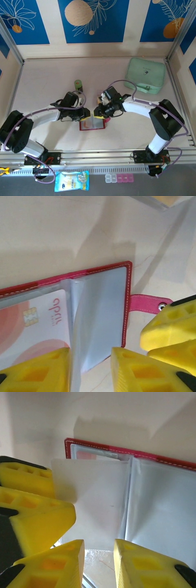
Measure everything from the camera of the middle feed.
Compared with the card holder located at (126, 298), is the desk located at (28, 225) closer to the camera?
Yes.
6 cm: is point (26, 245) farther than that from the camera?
Yes.
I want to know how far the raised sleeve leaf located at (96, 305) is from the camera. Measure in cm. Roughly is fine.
14
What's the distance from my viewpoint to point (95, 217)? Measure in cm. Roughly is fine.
13
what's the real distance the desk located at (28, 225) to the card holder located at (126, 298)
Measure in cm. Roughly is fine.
12
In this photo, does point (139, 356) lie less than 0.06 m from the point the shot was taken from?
No.
